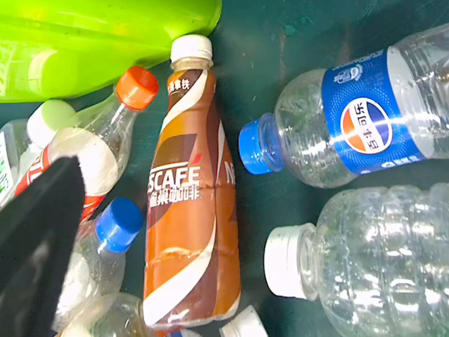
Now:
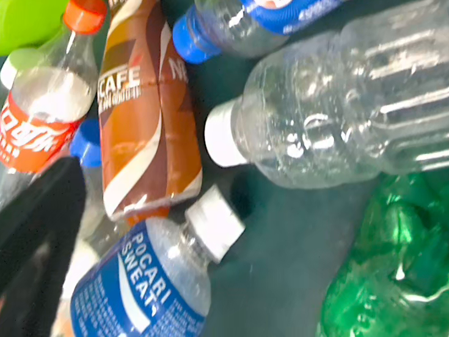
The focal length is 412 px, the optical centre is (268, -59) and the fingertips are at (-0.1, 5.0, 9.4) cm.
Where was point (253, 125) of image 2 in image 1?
[321, 263]
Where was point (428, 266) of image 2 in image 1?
out of view
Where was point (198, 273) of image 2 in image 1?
out of view
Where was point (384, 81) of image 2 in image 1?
out of view
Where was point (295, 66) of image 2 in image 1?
[381, 218]
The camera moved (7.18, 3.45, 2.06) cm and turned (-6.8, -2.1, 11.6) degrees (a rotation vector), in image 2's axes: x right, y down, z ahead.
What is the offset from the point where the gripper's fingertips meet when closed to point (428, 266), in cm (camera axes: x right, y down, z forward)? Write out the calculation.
Same point in image 1: out of view, so can't triangulate
Estimated depth ≈ 15.5 cm
Right of the camera ≈ 6.0 cm
Down from the camera ≈ 11.5 cm
From the fingertips = (right, down, depth) - fingertips = (6.0, 11.5, 15.5) - (-0.1, 5.0, 9.4) = (6.1, 6.5, 6.1) cm
Would the fingertips close on that exact spot? no
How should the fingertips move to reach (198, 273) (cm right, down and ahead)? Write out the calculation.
Same point in image 1: out of view, so can't triangulate
Estimated depth ≈ 22.6 cm
Right of the camera ≈ -3.9 cm
Down from the camera ≈ 17.1 cm
From the fingertips = (right, down, depth) - fingertips = (-3.9, 17.1, 22.6) - (-0.1, 5.0, 9.4) = (-3.8, 12.1, 13.2) cm
Would the fingertips close on that exact spot? no
